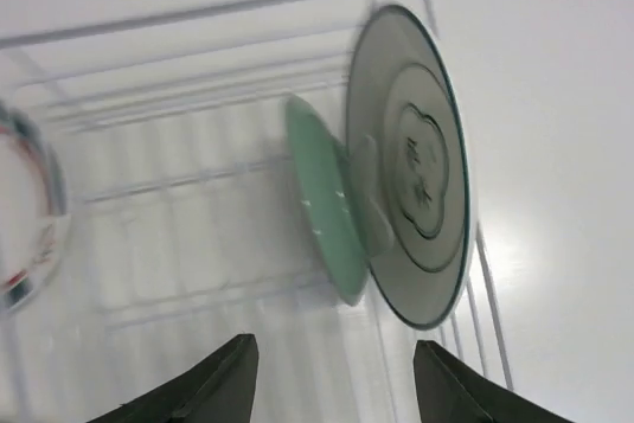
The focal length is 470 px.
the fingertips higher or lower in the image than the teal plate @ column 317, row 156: lower
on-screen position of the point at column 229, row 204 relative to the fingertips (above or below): above
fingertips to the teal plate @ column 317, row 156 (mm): 165
